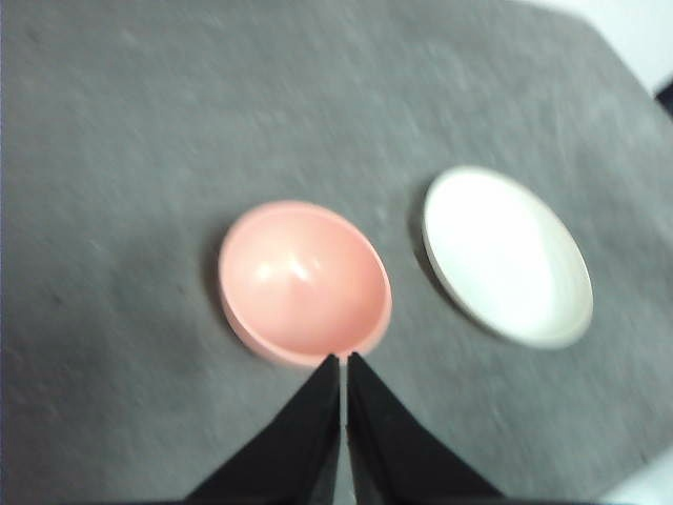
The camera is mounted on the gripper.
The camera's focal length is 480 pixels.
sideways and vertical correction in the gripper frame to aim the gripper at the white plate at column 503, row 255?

Right 16.4 centimetres, down 10.5 centimetres

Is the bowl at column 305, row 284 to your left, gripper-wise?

Yes

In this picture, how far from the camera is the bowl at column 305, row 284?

37.2 centimetres

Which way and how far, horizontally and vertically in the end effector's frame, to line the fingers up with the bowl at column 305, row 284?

Left 3.1 centimetres, down 8.2 centimetres

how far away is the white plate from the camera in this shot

49.8 centimetres

